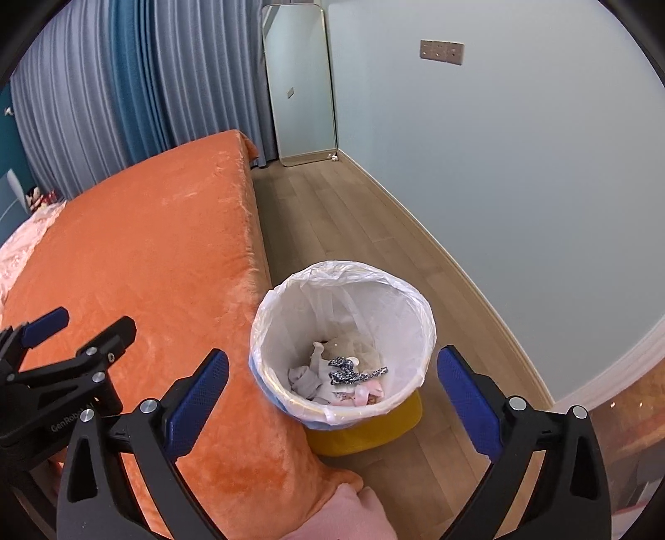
Quick one: the point at (192, 227) or the point at (304, 241), which is farther out from the camera? the point at (304, 241)
How far away does the point at (267, 151) sit from the point where this was shot? around 1.90 meters
distance camera the point at (417, 298) around 0.38 meters
what is the distance from camera to the point at (388, 192) minus the distance to the point at (212, 243) around 0.93 meters
Work out how far the point at (267, 151) is from the point at (417, 298). around 1.98 meters
What depth does the camera see the point at (242, 104) at? around 1.53 meters
